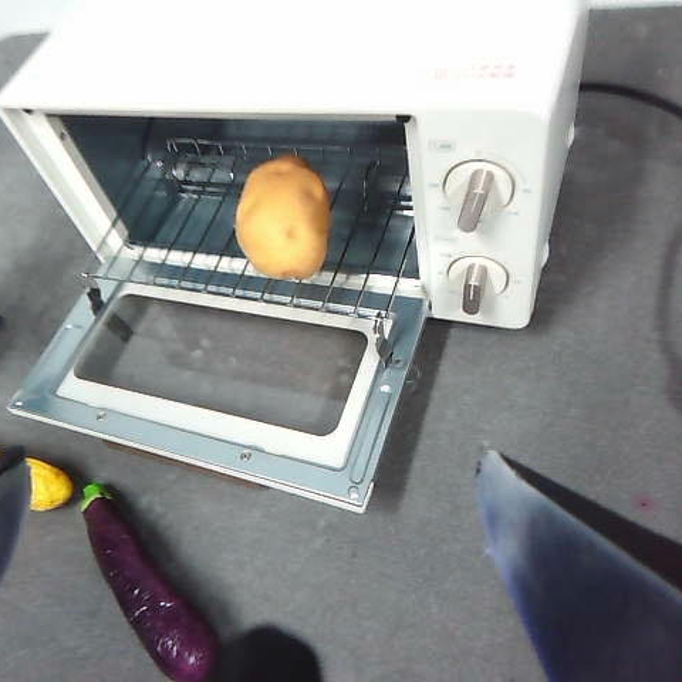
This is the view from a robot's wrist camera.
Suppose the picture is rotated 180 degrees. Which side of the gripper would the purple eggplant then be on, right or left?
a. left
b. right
b
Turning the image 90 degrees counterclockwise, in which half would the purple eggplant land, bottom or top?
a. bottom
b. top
a
